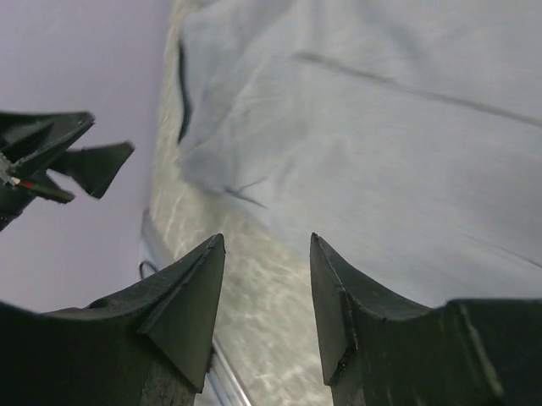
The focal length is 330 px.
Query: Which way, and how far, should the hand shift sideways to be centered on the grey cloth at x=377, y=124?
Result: right: 77 mm
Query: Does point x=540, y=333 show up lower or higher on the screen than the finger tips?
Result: lower
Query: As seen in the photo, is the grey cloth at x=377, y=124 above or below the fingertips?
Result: above
